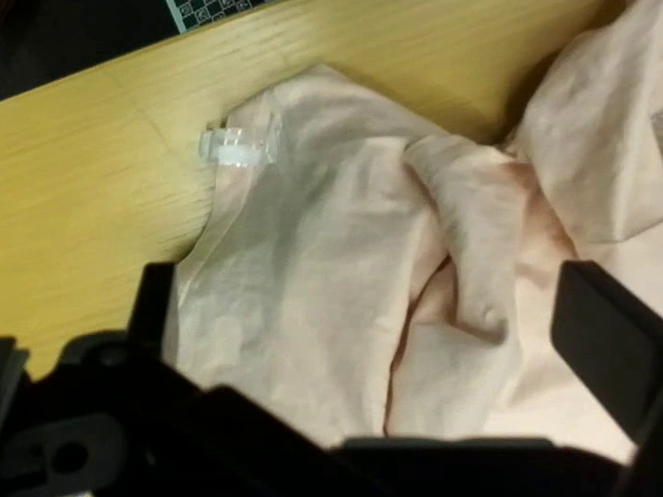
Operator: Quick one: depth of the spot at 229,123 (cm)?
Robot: 35.8
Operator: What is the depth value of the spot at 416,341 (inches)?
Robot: 12.1
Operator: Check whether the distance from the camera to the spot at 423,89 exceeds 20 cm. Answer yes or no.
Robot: Yes
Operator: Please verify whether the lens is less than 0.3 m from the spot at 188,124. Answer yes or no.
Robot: No
